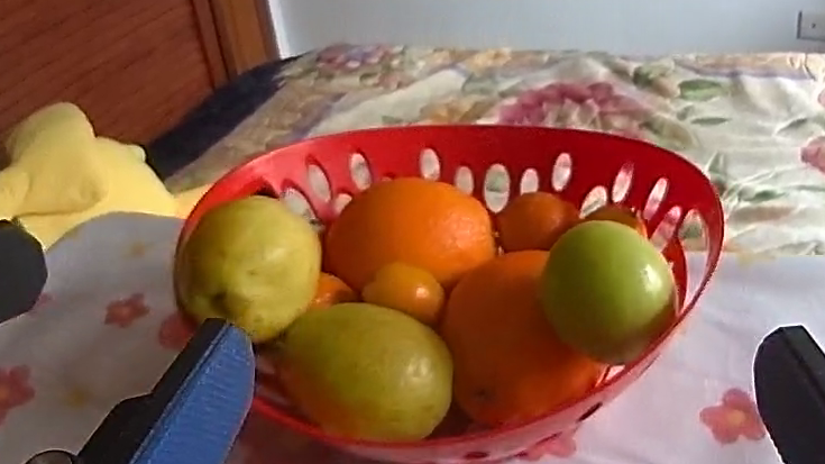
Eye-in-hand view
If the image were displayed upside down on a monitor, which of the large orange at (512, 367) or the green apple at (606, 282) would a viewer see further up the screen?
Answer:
the large orange
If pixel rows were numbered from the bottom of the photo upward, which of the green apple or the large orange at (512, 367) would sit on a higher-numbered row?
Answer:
the green apple
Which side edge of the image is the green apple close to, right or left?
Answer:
right
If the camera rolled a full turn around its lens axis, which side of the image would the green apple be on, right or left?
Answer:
right
